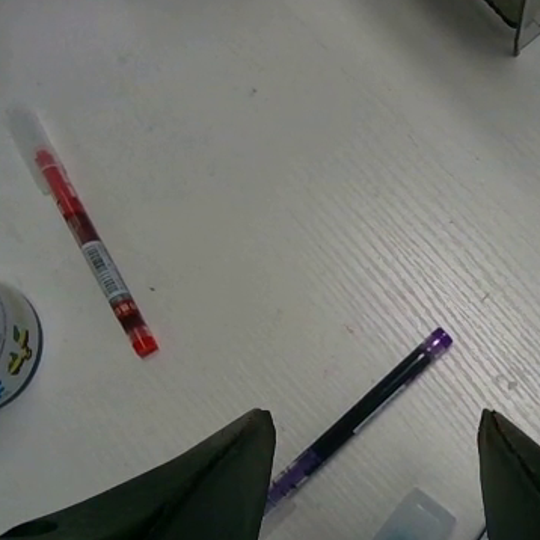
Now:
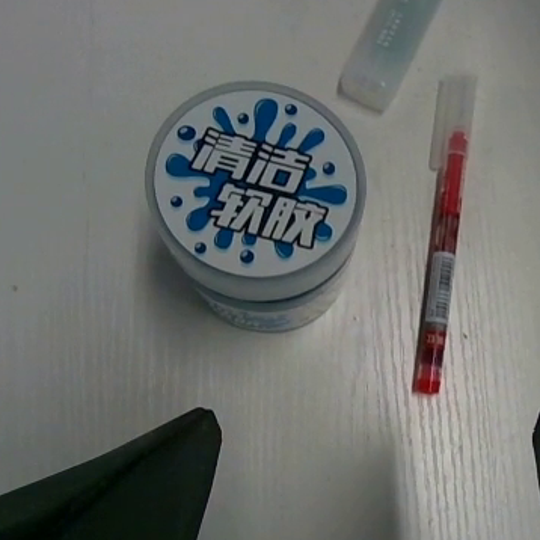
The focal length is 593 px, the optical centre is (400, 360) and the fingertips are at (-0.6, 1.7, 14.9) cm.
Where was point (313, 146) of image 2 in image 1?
out of view
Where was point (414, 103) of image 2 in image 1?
[1, 158]
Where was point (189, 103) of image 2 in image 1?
out of view
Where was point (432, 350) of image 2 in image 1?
[126, 318]
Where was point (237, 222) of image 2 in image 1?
out of view
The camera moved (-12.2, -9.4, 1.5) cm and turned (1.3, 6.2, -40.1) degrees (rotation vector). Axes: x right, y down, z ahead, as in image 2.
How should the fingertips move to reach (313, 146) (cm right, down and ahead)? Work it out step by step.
In image 1: out of view, so can't triangulate
Estimated depth ≈ 17.7 cm
Right of the camera = (x - centre x) × depth / focal length = (313 - 400) × 17.7 / 593 = -2.6 cm
Down from the camera = (y - centre y) × depth / focal length = (146 - 360) × 17.7 / 593 = -6.4 cm
From the fingertips = (right, down, depth) - fingertips = (-2.6, -6.4, 17.7) - (-0.6, 1.7, 14.9) = (-2.0, -8.1, 2.8) cm
Between the fingers? no
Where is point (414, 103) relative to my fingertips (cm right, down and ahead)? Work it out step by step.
In image 1: (1, 158)
Lens distortion: small
Without the rotation = (1, 158) rotated by (-1.3, -6.2, 40.1) degrees = (151, -82)
Shift in x = 151 - 414 = -263 px
Pixels from centre = 151 - 400 = -249 px
Depth = (focal length × move right - pixels from centre × move ahead) / shift = (593 × (-12.2) - (-249) × 1.5) / (-263) = (-7234.6 - (-373.5)) / (-263) = -6861.1 / (-263) = 26.1 cm
Right of the camera = (x - centre x) × depth / focal length = (414 - 400) × 26.1 / 593 = 0.6 cm
Down from the camera = (y - centre y) × depth / focal length = (103 - 360) × 26.1 / 593 = -11.3 cm
From the fingertips = (right, down, depth) - fingertips = (0.6, -11.3, 26.1) - (-0.6, 1.7, 14.9) = (1.2, -13.0, 11.2) cm
Between the fingers? no
